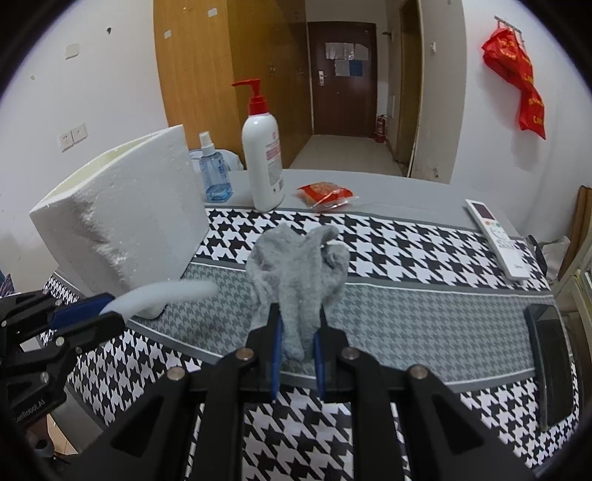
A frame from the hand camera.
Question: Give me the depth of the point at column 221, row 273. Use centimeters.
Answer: 25.5 cm.

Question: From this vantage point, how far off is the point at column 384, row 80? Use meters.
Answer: 2.527 m.

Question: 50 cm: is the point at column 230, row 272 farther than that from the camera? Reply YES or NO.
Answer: NO.

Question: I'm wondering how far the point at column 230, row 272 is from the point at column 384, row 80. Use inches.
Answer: 148.2 in.

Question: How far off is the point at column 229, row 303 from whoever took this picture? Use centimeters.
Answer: 22.3 cm.

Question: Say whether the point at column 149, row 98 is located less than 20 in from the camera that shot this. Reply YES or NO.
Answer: NO.

